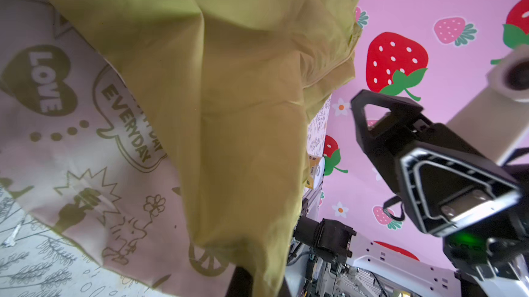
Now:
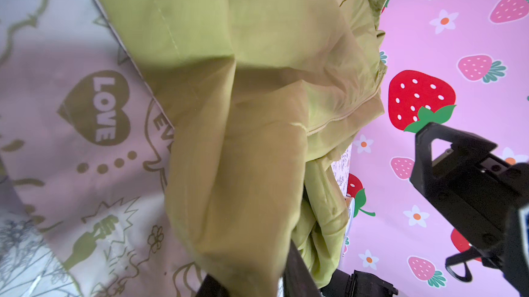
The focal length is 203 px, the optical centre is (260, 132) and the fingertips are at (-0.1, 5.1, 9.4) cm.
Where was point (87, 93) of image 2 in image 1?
[24, 67]
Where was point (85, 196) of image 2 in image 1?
[46, 162]
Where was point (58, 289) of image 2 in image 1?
[38, 234]
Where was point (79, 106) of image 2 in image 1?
[18, 79]
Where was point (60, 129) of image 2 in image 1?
[3, 102]
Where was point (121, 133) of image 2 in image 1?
[67, 103]
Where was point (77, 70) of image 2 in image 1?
[10, 45]
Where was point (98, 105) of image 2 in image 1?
[37, 78]
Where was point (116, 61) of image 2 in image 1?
[52, 36]
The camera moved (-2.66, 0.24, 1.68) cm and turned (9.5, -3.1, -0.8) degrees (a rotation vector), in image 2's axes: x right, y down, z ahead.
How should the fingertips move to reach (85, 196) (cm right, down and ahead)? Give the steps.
Same point in image 1: (46, 162)
Lens distortion: small
Without the rotation = (46, 162) rotated by (-9.5, 3.1, 0.8) degrees = (60, 192)
Disparity in x = 60 - 85 = -25 px
Pixels from centre = 60 - 260 = -200 px
Depth = (focal length × move right - pixels from centre × move ahead) / disparity = (203 × (-2.66) - (-200) × 1.68) / (-25) = (-539.98 - (-336)) / (-25) = -203.98 / (-25) = 8.2 cm
Right of the camera ≈ -7.0 cm
Down from the camera ≈ 2.4 cm
From the fingertips = (right, down, depth) - fingertips = (-7.0, 2.4, 8.2) - (-0.1, 5.1, 9.4) = (-6.9, -2.7, -1.2) cm
Would closing now pinch that exact spot? no
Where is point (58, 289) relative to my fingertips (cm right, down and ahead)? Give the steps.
Same point in image 1: (38, 234)
Lens distortion: small, but non-square pixels can throw off triangulation
Depth by eye ≈ 9.8 cm
Right of the camera ≈ -9.8 cm
Down from the camera ≈ 7.1 cm
From the fingertips = (right, down, depth) - fingertips = (-9.8, 7.1, 9.8) - (-0.1, 5.1, 9.4) = (-9.7, 2.0, 0.4) cm
Would closing now pinch that exact spot? no
